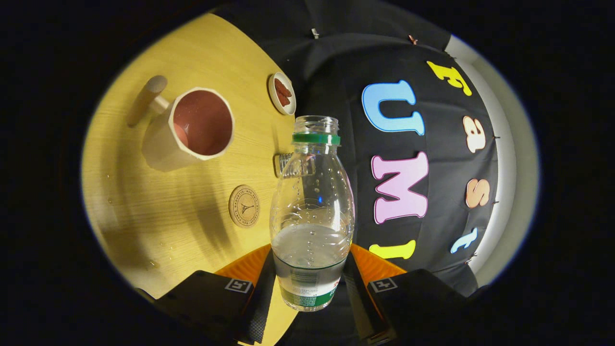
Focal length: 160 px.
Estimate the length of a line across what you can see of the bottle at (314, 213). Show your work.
True span: about 5.7 cm
Endpoints: (270, 213), (354, 213)
Span in pixels = 354 - 270 = 84 px
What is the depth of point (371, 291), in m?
0.060
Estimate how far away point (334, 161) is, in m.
0.098
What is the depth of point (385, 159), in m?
0.619
